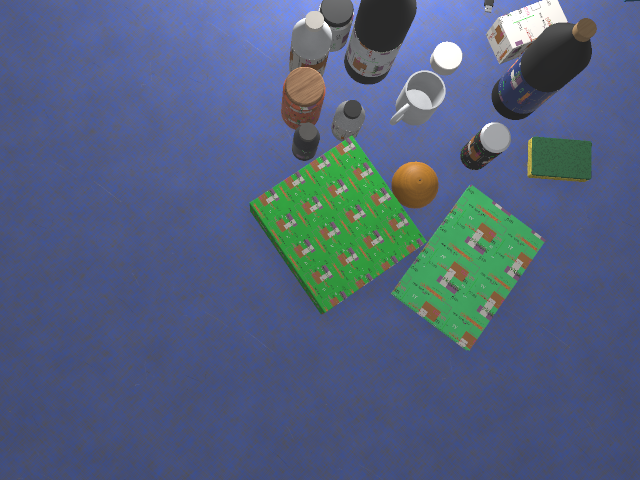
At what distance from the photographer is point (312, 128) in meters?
1.215

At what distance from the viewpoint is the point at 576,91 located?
1.382 meters

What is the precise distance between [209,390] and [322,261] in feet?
0.984

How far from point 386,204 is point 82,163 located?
1.784ft

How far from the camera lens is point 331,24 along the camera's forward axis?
124.1 cm

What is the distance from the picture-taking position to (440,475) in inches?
49.81

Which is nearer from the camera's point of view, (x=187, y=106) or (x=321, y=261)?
(x=321, y=261)

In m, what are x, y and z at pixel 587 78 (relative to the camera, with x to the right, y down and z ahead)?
(0.512, -0.309, 1.388)

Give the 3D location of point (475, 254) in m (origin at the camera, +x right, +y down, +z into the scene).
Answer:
(0.280, 0.026, 1.308)

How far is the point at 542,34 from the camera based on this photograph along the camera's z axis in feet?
3.734

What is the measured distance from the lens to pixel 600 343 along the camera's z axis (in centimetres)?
132.0

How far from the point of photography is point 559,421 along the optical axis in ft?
4.246

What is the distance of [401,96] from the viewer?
129.3 centimetres

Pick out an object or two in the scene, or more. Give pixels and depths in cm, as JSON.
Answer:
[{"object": "bottle", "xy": [544, 68], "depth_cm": 114.1}]

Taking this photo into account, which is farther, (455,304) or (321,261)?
(455,304)

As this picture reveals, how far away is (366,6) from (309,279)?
44.4 centimetres

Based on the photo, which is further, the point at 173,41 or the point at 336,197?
the point at 173,41

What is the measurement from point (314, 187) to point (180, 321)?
33.1 centimetres
